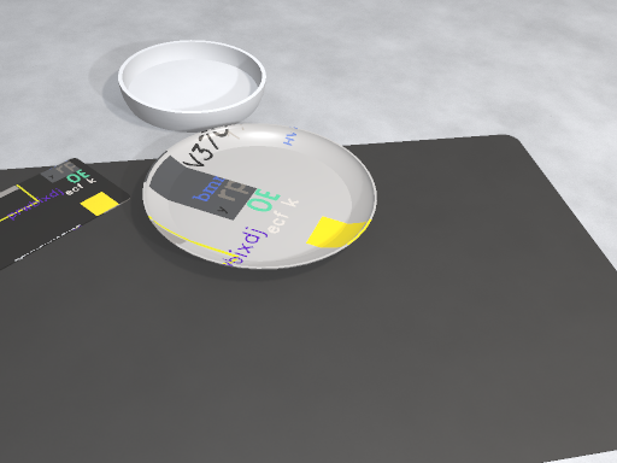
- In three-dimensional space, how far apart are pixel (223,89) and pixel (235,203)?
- ~5 in
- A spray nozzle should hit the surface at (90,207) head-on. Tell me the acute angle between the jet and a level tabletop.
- ~90 degrees
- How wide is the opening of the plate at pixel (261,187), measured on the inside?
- ~5 in
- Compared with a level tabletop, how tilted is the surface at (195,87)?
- ~0 degrees
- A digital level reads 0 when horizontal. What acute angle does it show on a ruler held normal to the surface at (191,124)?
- ~16 degrees
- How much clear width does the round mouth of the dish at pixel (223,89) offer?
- ~4 in
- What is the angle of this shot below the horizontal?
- ~41 degrees
